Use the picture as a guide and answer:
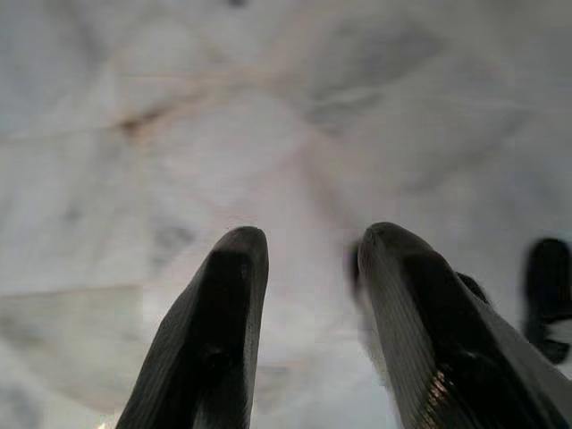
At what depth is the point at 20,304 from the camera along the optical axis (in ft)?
2.98

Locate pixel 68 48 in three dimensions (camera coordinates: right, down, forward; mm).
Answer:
(-538, -403, 883)

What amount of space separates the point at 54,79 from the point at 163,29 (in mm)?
302

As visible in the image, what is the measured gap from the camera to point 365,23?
839 mm

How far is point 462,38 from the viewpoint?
845 millimetres

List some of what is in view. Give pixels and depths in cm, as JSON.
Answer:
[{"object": "pale marble floor tiles", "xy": [268, 107], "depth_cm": 81.9}]

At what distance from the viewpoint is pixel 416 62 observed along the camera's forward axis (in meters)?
0.84

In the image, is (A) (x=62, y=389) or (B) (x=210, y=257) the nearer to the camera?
(B) (x=210, y=257)

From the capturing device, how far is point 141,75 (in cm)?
85.0

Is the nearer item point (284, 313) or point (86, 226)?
point (284, 313)

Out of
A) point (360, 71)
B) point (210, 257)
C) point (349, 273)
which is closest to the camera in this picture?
point (210, 257)

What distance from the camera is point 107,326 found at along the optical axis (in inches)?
33.44

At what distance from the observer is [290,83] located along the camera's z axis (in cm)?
82.3

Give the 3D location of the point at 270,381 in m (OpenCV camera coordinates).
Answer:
(-0.036, 0.323, 0.702)

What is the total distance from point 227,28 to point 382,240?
34.53 inches

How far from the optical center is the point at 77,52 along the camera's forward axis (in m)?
0.88

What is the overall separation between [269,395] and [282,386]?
34 millimetres

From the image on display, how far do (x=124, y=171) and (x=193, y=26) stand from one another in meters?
0.37
